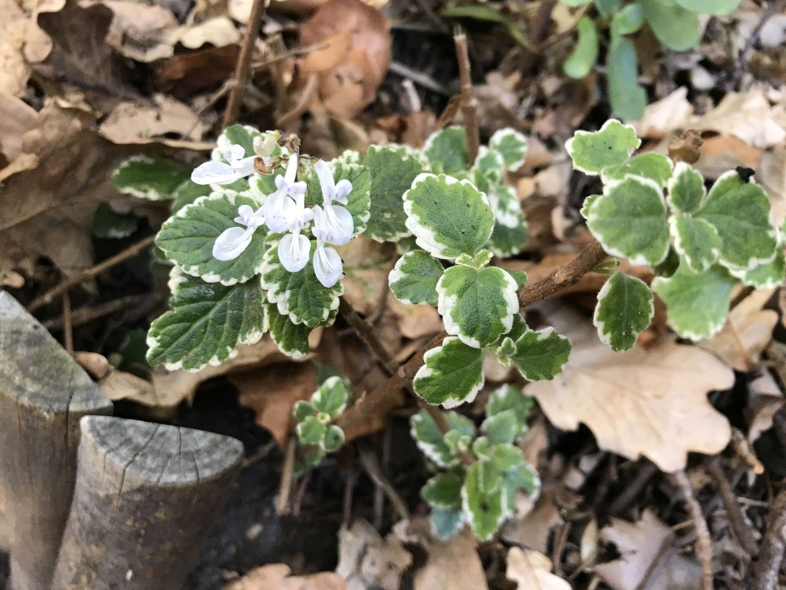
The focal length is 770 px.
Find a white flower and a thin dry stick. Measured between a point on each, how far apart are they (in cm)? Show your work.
White flower: at (225, 169), depth ≈ 21.5 cm
Thin dry stick: at (467, 98), depth ≈ 32.4 cm
Offset across the image ≈ 9.2 cm
Depth offset = 32.4 − 21.5 = 10.9 cm
Straight-line distance = √(offset across the image² + depth offset²) = √(9.2² + 10.9²) = 14.3 cm
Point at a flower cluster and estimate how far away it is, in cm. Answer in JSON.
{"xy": [287, 216], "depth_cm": 20.1}
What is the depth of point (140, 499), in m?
0.243
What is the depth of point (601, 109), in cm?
42.6
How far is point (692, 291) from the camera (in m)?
0.331
